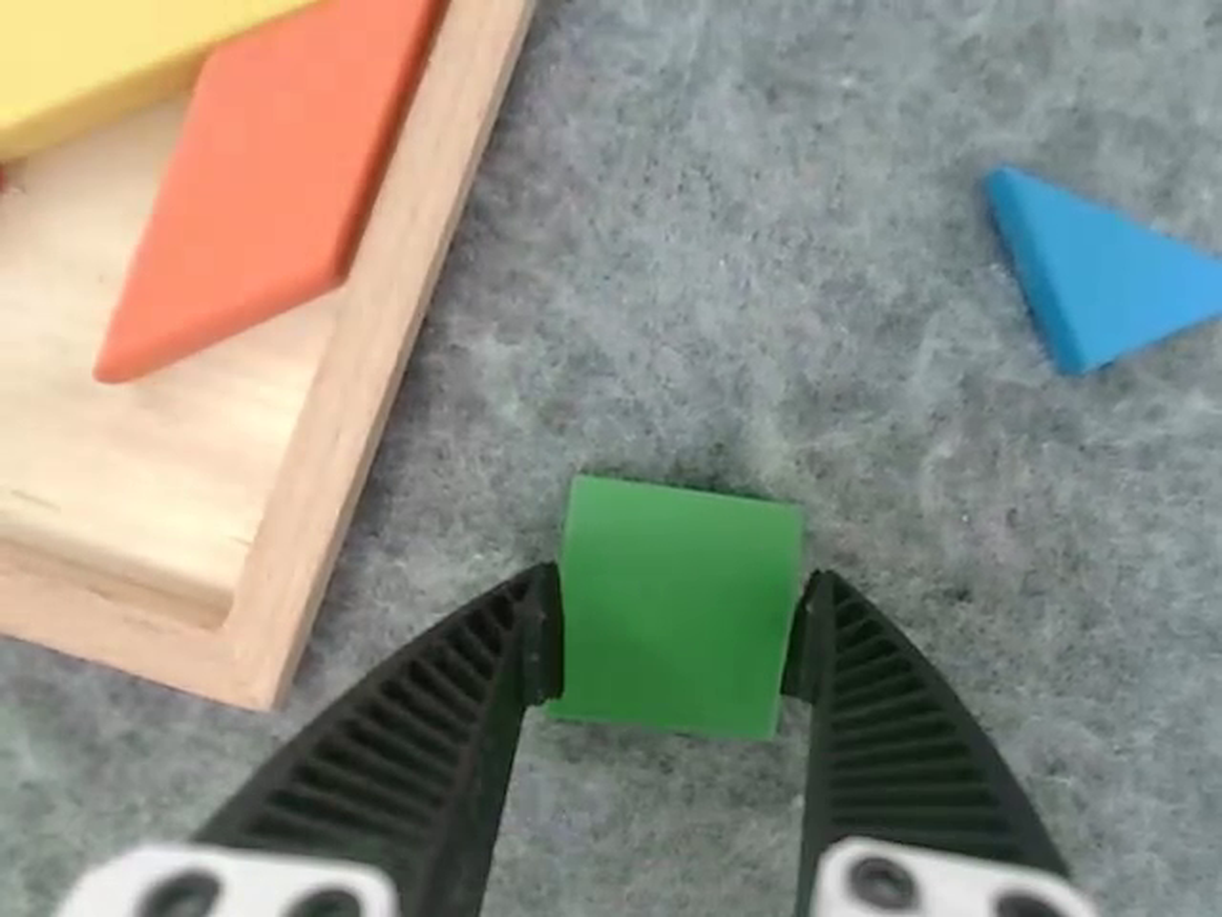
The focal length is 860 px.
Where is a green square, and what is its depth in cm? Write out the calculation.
Position in the image: (680, 602)
Edge pixels: (661, 729), (691, 490)
Size in the image = sqrt((691 - 661)^2 + (729 - 490)^2) = 241 px
True size ≈ 3.6 cm
Depth = focal length * true size / size in the image = 860 * 3.6 / 241 = 12.8 cm
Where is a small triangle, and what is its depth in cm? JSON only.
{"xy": [1108, 287], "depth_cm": 13.6}
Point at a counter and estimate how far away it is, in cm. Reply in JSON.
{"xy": [802, 249], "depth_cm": 14.1}
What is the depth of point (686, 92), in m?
0.140
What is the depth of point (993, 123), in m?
0.143
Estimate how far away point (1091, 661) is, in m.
0.145
